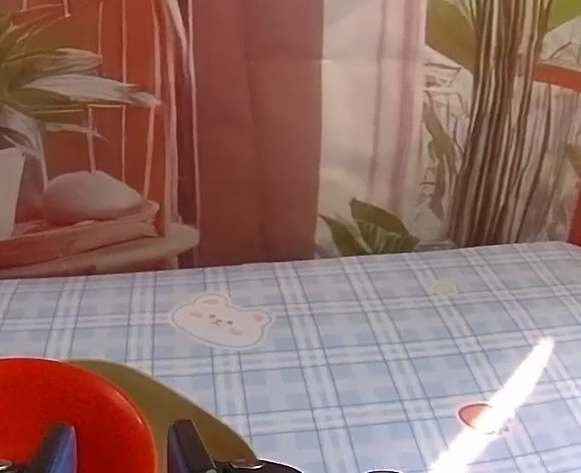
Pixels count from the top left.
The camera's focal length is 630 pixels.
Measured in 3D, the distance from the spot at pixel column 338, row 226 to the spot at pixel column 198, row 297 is 8.5 inches.
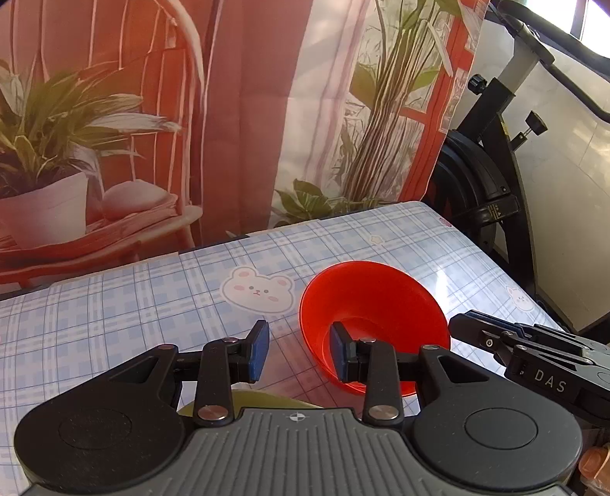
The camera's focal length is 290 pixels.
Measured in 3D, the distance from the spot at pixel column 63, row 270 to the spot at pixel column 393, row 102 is 21.9 inches.
